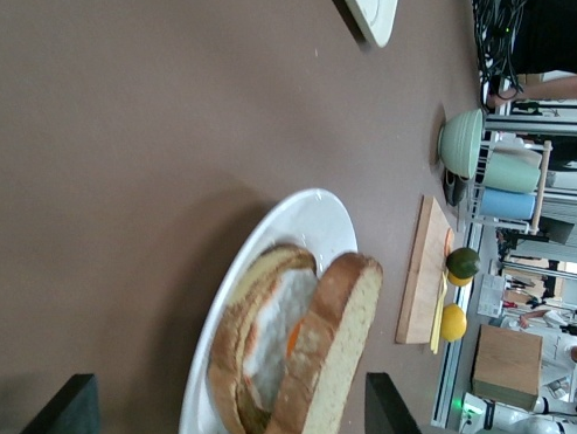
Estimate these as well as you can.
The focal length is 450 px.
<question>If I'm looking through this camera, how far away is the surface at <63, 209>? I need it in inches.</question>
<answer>6.5 in</answer>
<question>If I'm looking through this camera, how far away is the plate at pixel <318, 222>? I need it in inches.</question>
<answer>12.5 in</answer>
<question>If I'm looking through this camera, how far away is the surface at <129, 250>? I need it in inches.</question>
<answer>7.7 in</answer>
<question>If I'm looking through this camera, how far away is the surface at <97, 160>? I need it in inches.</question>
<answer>6.9 in</answer>
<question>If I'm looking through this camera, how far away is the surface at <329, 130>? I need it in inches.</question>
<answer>14.7 in</answer>
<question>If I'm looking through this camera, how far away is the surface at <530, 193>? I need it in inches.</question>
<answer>42.1 in</answer>
